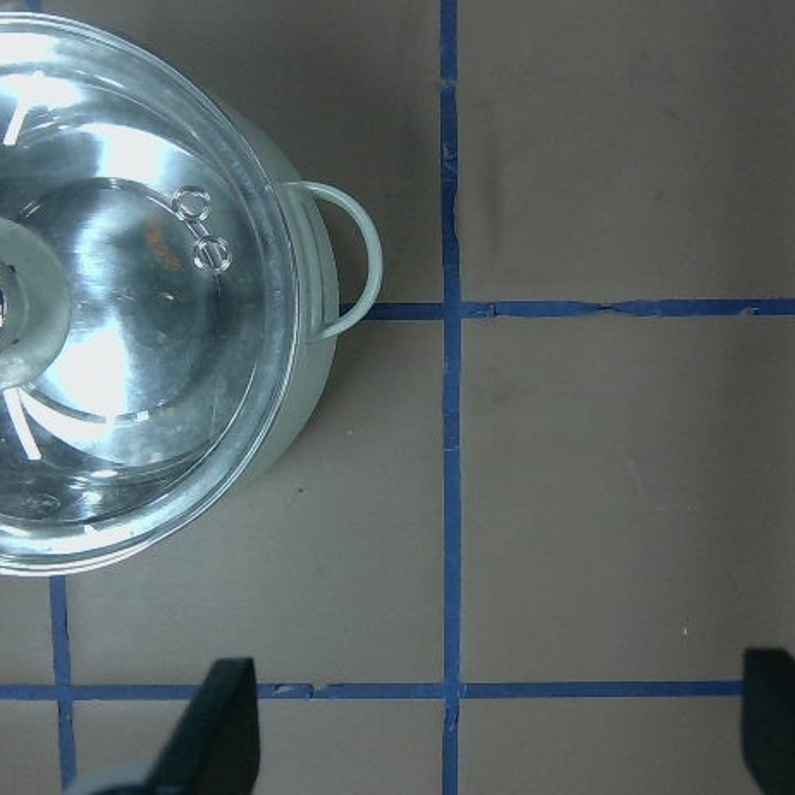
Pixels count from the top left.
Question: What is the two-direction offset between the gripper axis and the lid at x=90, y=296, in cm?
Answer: 17.9 centimetres left / 7.3 centimetres up

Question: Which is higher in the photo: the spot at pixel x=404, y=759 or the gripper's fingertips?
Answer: the gripper's fingertips

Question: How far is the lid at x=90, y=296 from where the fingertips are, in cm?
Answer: 30.5 centimetres

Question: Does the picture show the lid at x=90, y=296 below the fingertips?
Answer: no

